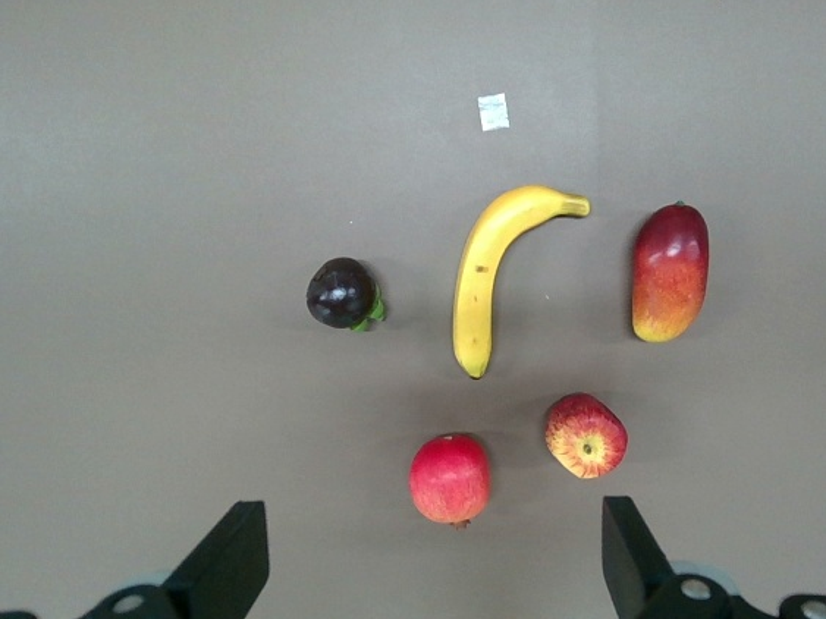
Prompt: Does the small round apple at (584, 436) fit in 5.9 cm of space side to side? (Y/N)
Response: N

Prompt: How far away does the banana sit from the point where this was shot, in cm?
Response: 48.9 cm

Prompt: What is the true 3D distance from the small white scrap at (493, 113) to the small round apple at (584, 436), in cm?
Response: 29.3 cm

